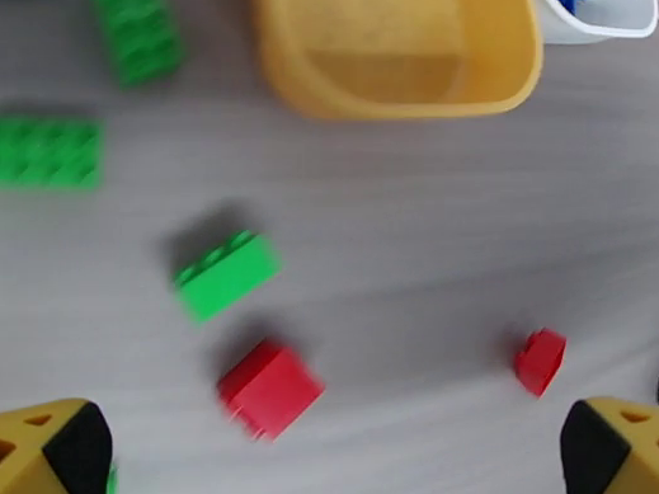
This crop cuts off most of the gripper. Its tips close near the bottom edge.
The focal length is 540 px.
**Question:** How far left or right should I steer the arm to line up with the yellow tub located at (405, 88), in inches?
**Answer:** 2.0 in right

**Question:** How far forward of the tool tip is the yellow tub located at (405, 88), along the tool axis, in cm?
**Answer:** 25.4 cm

